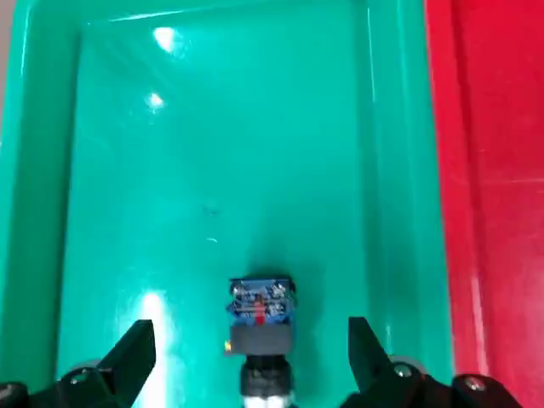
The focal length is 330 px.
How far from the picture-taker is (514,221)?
186mm

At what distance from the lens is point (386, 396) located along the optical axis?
0.082 meters

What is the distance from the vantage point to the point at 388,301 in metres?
0.186

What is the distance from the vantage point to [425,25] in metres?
0.181

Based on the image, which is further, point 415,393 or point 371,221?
point 371,221

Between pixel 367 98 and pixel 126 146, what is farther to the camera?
pixel 126 146

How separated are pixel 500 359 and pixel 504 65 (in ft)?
0.562

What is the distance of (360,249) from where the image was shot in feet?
0.643

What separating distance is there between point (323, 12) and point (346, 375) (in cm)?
23.0

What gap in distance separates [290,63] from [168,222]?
13.3 centimetres

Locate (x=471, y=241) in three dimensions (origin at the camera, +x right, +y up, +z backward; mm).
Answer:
(99, -19, -162)

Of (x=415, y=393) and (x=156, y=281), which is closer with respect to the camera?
(x=415, y=393)

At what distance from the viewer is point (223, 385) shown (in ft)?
0.647

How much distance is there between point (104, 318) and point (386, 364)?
0.185 metres

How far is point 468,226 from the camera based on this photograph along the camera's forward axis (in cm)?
16.3

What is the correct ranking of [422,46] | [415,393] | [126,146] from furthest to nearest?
[126,146], [422,46], [415,393]

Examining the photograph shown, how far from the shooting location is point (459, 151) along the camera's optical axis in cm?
16.9

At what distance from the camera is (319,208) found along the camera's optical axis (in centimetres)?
20.3

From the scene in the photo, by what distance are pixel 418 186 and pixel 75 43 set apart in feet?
0.848

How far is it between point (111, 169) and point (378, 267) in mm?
188

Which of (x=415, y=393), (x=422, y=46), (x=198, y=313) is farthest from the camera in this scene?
(x=198, y=313)

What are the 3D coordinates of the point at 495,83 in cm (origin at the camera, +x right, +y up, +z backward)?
(13.6, 7.3, -19.8)

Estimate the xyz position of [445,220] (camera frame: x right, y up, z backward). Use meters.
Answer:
(0.088, -0.008, -0.166)
